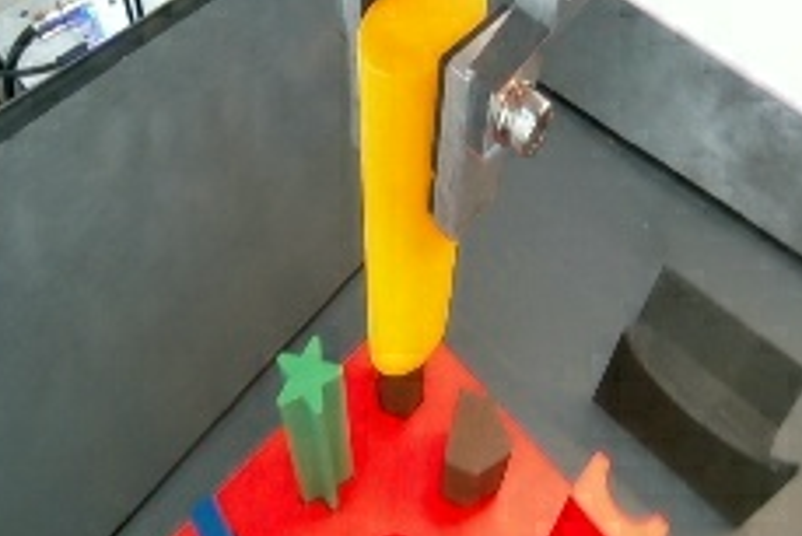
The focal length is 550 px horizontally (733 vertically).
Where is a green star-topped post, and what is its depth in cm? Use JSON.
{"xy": [313, 397], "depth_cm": 28.0}
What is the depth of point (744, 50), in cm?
6.4
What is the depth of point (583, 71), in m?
0.599
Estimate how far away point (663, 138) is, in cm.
56.1
